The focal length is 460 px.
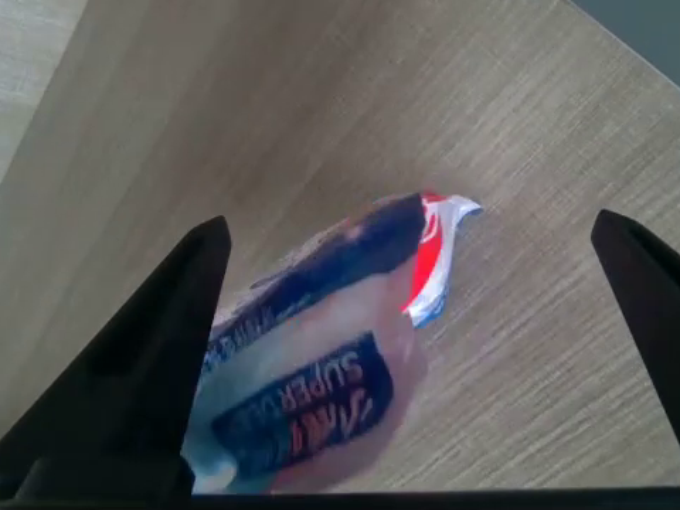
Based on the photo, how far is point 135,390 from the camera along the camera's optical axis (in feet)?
0.240

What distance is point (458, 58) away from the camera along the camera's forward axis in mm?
237

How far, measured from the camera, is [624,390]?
208 millimetres

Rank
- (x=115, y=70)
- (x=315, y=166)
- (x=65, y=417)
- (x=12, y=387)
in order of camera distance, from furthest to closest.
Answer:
(x=12, y=387)
(x=115, y=70)
(x=315, y=166)
(x=65, y=417)

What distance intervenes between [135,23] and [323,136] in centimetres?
19.9

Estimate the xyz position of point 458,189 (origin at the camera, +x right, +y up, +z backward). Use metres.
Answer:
(0.063, 0.035, -0.240)

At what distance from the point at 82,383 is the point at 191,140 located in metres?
0.291

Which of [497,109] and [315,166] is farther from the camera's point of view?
[315,166]

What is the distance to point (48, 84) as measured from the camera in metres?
0.374

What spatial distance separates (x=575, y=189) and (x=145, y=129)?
0.309 metres

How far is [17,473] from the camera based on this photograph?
0.208 ft

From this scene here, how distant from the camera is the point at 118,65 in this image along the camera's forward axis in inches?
14.86

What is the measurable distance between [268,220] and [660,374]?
24.7 cm

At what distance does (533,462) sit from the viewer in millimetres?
228

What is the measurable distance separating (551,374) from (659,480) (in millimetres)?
64

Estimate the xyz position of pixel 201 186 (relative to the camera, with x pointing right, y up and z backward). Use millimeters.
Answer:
(-97, 49, -334)

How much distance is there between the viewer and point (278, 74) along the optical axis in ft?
0.972

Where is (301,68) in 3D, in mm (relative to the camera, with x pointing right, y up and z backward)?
(-23, 115, -287)

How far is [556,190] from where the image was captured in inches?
8.58

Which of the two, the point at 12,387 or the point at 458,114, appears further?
the point at 12,387

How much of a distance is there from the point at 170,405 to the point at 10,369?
0.498 metres

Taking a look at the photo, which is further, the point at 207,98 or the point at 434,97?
the point at 207,98

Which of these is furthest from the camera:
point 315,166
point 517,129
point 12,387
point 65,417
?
point 12,387
